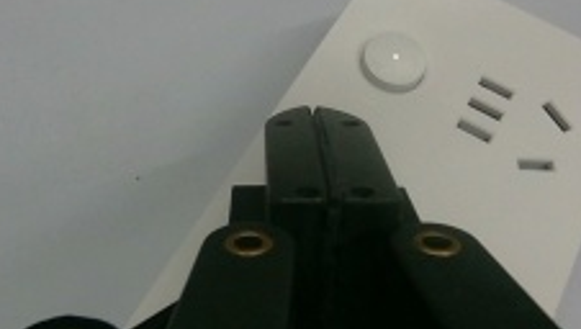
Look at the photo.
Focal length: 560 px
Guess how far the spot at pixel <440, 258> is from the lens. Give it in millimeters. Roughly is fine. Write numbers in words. seventy-one millimetres
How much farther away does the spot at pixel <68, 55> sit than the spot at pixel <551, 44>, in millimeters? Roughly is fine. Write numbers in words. twenty-four millimetres
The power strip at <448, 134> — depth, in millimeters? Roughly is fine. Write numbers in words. one hundred twenty-one millimetres
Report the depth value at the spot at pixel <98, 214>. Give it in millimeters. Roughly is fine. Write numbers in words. one hundred thirty-eight millimetres
